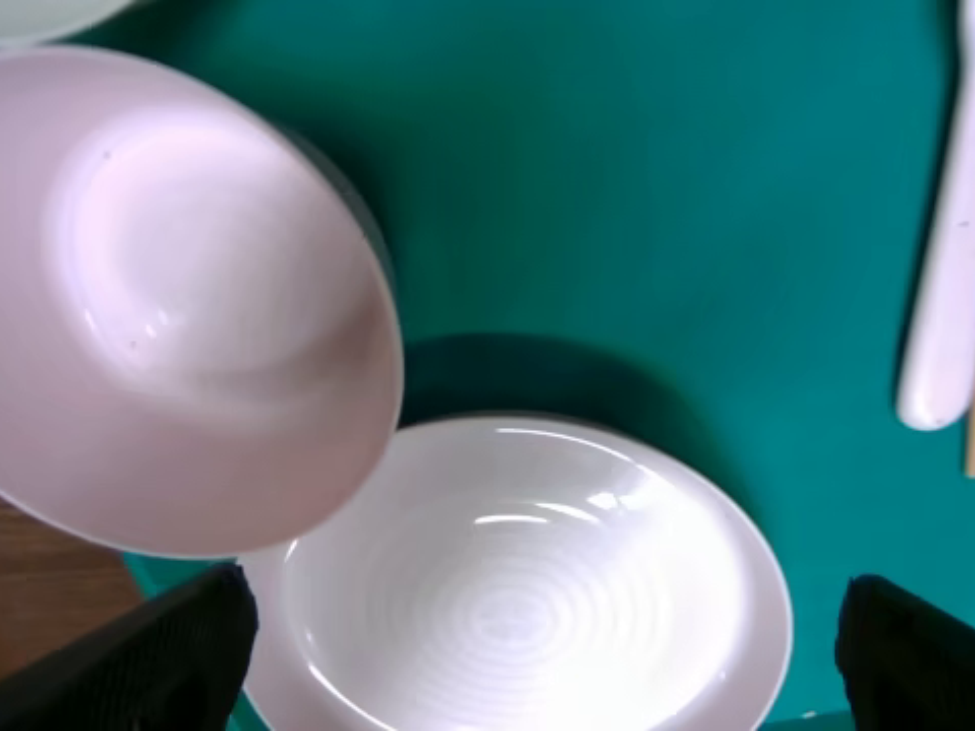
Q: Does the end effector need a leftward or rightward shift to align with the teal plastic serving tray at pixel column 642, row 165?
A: Right, that's it.
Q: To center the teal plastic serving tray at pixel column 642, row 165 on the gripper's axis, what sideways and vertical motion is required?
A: Move the gripper 3cm right and 4cm up.
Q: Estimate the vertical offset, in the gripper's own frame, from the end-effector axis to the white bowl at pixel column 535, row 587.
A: It's 10cm down.
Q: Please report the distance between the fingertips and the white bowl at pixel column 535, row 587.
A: 14cm.
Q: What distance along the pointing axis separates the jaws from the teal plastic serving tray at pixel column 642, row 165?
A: About 11cm.
